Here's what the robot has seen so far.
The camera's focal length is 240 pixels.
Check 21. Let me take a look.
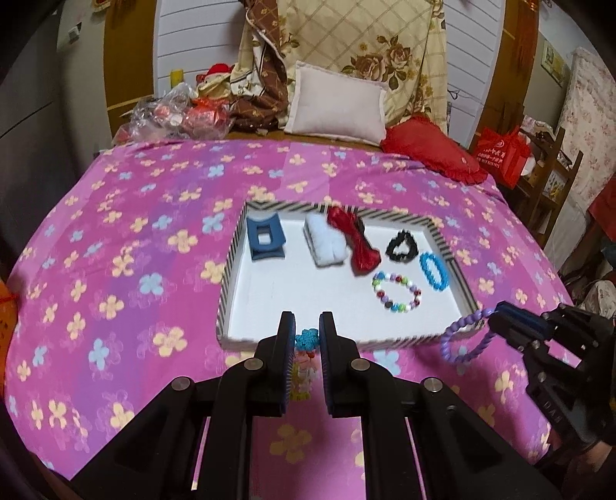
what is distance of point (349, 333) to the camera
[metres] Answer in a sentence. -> I'd say 0.263 m.
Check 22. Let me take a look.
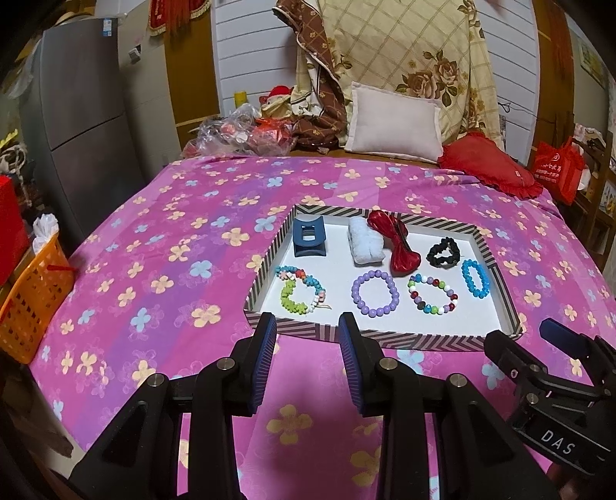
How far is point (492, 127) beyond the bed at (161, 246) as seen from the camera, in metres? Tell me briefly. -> Roughly 0.301 m.
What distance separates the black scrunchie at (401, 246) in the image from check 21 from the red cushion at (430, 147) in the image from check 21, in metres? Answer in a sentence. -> I'd say 0.561 m.
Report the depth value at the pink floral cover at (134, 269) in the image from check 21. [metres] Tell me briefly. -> Looks like 0.280 m.
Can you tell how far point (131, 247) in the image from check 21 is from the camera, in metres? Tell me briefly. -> Approximately 0.305 m.
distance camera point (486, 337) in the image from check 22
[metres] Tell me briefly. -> About 0.116 m.
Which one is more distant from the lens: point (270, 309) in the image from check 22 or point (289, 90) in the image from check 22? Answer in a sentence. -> Point (289, 90) in the image from check 22 is deeper.
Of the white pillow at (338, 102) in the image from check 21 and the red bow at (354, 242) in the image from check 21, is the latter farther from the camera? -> no
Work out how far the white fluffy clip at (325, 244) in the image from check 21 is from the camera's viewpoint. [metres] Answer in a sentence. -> It's 0.310 m away.
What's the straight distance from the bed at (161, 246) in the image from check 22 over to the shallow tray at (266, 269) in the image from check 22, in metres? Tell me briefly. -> Straight line: 0.251 m.
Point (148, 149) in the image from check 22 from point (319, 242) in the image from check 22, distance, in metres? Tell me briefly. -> About 1.687 m, straight-line.
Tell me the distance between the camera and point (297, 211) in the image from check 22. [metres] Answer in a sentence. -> I'd say 0.405 m.
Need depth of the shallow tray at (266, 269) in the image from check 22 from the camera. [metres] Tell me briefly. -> 0.298 m from the camera.
